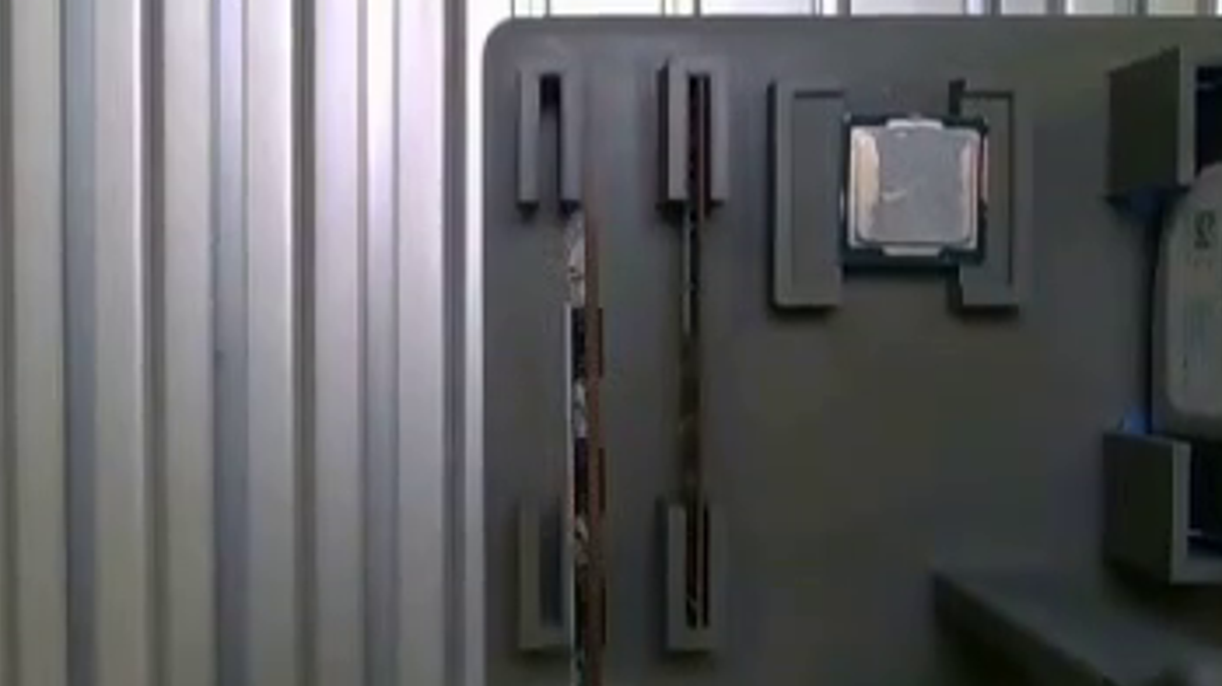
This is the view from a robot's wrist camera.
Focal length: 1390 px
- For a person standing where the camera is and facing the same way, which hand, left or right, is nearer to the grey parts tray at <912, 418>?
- right
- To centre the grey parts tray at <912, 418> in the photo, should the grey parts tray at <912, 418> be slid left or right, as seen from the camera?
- left
